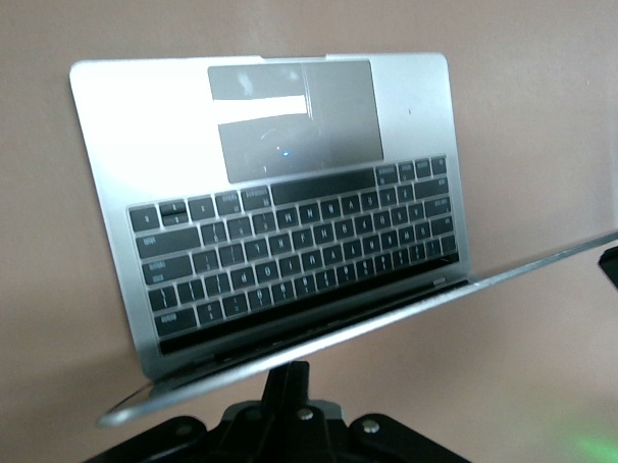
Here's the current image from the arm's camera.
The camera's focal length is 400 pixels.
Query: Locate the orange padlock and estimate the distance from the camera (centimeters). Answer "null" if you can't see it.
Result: null
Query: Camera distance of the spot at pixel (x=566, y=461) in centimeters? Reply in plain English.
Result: In this image, the depth of the spot at pixel (x=566, y=461) is roughly 48.2 cm.
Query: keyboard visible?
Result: Yes.
